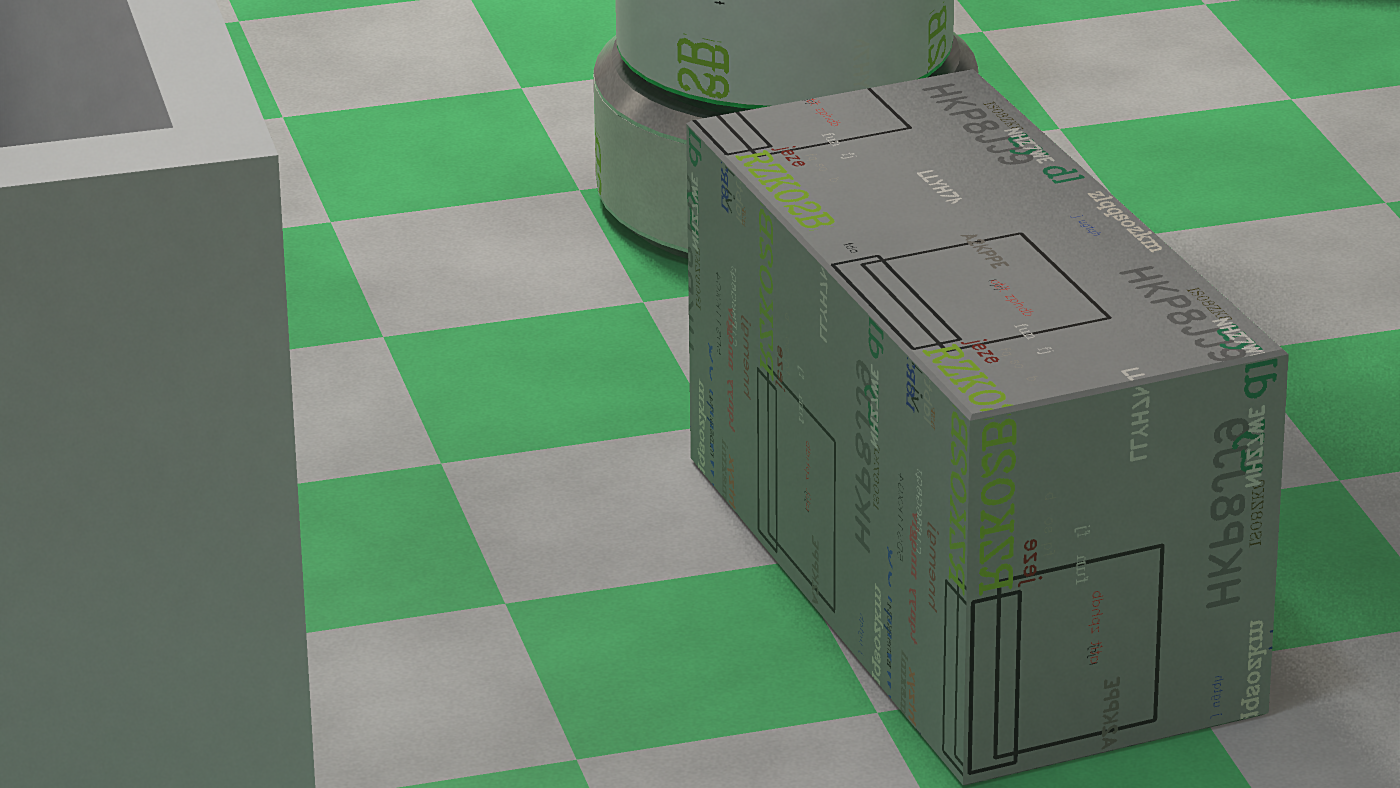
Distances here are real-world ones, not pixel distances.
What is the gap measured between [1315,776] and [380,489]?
20.5 centimetres

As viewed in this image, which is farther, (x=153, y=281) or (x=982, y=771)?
(x=982, y=771)

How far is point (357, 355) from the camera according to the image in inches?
39.09

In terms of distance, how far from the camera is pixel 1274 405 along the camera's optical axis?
2.734ft

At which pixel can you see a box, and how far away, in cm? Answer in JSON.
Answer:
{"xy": [984, 422], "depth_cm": 81.1}

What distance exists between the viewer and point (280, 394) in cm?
70.4

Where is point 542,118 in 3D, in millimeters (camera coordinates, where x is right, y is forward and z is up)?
(-37, 1095, 64)

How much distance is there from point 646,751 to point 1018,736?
6.8cm

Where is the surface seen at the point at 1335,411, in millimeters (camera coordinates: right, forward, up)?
(130, 967, -4)

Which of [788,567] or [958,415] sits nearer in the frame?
[958,415]

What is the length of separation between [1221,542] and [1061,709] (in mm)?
41

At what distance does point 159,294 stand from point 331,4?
46.9 cm

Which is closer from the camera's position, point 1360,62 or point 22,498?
point 22,498

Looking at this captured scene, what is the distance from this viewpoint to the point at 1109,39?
1.13m

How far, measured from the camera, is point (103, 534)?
27.85 inches

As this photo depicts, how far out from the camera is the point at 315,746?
2.821 feet

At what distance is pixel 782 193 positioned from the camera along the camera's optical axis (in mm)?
886

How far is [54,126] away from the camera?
893mm
